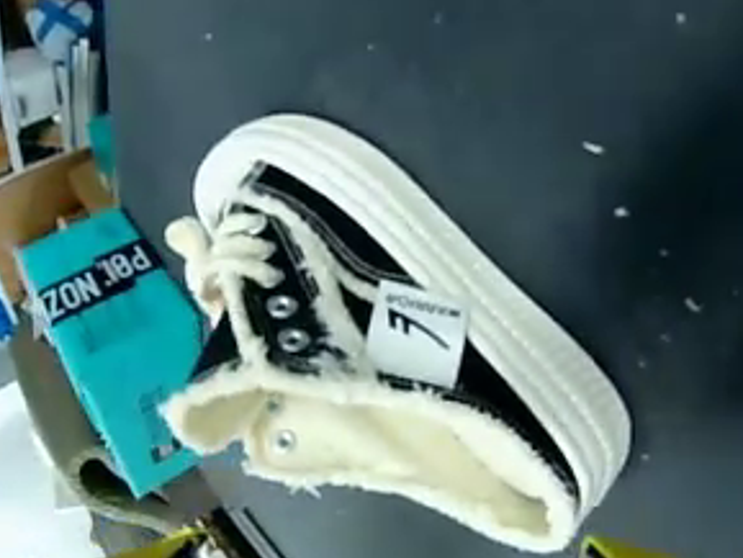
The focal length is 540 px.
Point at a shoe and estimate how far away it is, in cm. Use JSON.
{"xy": [379, 358], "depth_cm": 19.0}
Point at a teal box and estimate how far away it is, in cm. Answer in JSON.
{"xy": [122, 325], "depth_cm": 51.6}
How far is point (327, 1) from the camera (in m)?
0.211
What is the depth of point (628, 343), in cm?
18.5
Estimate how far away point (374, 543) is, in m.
0.478
